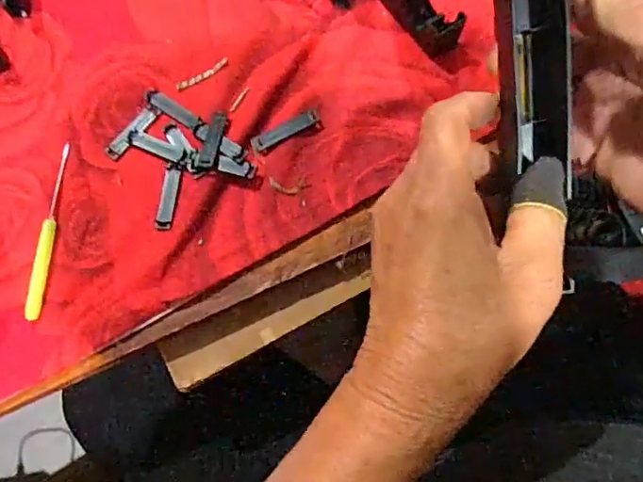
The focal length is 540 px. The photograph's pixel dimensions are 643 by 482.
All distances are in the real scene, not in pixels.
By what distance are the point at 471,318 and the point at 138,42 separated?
0.315 m

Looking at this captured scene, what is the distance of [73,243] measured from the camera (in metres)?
0.343

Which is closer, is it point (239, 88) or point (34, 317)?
point (34, 317)

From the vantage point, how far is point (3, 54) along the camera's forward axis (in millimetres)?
376

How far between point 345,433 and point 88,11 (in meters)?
0.354

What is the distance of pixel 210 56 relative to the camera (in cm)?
38.0

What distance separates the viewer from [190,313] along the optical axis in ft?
1.094

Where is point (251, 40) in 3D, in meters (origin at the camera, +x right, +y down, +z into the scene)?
(-0.050, -0.142, 0.380)

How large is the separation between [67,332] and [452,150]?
252 millimetres

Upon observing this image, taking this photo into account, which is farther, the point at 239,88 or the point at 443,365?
the point at 239,88

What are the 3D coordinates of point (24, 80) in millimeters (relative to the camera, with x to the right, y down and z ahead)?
(-207, -112, 374)

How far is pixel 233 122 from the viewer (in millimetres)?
363

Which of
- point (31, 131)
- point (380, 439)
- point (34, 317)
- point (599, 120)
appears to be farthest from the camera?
point (31, 131)

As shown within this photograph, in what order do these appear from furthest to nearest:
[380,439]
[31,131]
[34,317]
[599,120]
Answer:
[31,131], [34,317], [599,120], [380,439]

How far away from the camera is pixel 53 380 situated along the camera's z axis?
1.049 ft

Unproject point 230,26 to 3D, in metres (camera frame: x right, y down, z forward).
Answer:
(-0.065, -0.154, 0.385)

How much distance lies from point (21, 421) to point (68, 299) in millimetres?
570

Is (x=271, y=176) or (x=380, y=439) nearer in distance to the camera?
(x=380, y=439)

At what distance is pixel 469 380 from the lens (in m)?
0.202

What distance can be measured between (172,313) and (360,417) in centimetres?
16.5

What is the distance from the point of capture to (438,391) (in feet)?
0.659

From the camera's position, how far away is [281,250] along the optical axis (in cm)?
34.6

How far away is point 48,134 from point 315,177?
18.4cm
